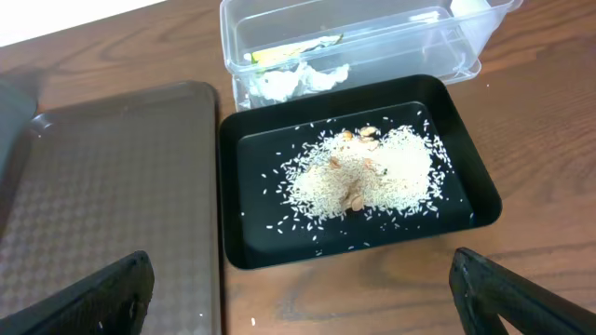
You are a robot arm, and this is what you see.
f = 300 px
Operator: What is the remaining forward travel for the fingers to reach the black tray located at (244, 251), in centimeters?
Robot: 19.0 centimeters
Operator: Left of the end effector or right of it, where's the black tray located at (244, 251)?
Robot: left
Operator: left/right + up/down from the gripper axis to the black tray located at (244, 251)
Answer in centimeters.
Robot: left by 5.7 centimeters and down by 15.2 centimeters
